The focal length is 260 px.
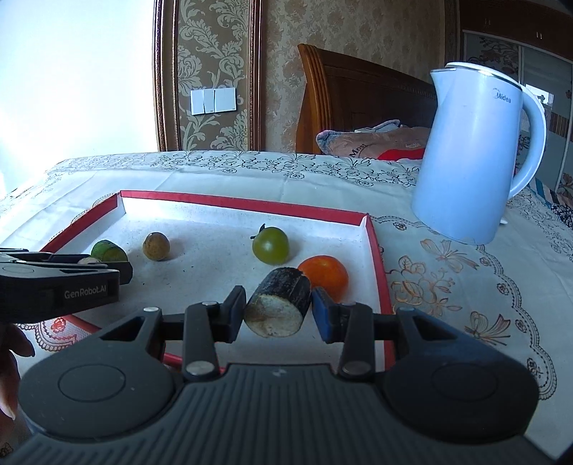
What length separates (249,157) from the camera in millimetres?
532

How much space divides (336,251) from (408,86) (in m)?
1.821

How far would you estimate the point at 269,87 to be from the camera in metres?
1.015

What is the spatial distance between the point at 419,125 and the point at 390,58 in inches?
22.47

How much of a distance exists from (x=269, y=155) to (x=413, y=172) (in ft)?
1.030

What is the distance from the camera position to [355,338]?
70 millimetres

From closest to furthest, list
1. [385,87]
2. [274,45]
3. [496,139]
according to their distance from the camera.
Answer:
[496,139]
[274,45]
[385,87]

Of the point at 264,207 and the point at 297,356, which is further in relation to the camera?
the point at 264,207

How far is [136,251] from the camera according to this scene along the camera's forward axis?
10.13 inches

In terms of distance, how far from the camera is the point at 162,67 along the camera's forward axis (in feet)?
2.243

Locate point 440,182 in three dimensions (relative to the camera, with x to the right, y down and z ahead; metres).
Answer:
(0.212, -0.057, 0.301)

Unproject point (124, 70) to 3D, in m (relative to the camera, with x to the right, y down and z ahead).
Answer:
(-0.498, -0.504, 0.645)

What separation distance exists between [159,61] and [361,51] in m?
1.124

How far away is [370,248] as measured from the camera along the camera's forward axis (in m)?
0.239

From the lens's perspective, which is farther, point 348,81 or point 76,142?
point 348,81

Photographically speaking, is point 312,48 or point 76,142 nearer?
point 76,142

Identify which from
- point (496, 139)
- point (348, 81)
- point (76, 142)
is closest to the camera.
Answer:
point (496, 139)

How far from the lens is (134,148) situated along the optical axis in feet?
2.595

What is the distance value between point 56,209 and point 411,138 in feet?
4.873

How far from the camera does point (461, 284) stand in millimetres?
222

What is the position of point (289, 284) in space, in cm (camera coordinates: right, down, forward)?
(0.6, 2.9, 13.1)

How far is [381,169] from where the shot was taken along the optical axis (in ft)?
1.706

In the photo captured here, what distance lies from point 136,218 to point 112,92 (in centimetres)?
65.6
